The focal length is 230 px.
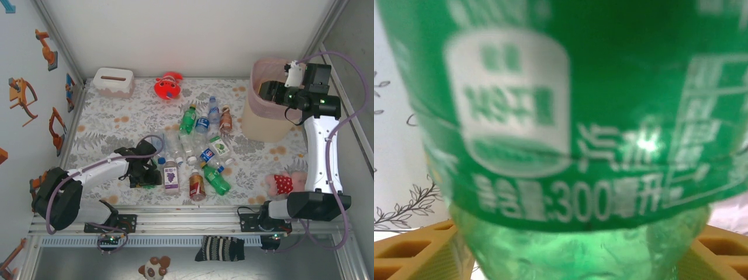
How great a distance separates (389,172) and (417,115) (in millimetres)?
26

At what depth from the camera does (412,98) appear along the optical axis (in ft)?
0.243

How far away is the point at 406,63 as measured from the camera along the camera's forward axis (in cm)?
6.9

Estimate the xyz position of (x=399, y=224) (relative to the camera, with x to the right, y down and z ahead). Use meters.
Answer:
(-0.067, 0.036, 0.096)

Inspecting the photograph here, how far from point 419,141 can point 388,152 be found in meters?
0.012

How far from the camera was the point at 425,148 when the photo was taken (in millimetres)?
84

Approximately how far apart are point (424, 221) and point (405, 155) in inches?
1.30

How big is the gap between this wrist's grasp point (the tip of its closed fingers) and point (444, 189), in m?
0.050

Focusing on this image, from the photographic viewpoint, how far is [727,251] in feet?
0.225

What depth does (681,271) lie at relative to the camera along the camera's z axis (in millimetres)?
67

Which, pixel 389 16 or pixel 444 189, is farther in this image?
pixel 444 189

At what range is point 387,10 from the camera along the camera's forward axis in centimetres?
6.1

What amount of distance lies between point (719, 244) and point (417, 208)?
0.360 ft

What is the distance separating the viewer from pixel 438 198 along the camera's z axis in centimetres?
9.3

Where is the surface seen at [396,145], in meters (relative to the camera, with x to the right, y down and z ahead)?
(-0.057, 0.002, 0.080)

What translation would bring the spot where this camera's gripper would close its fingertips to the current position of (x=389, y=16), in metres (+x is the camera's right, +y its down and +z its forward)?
(-0.048, -0.069, -0.031)

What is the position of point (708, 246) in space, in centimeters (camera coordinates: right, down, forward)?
(4.6, 3.3, 7.0)

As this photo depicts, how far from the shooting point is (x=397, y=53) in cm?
6.7

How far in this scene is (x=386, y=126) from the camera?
7.6 cm

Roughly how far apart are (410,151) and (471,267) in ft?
0.162

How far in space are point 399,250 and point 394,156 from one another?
32mm
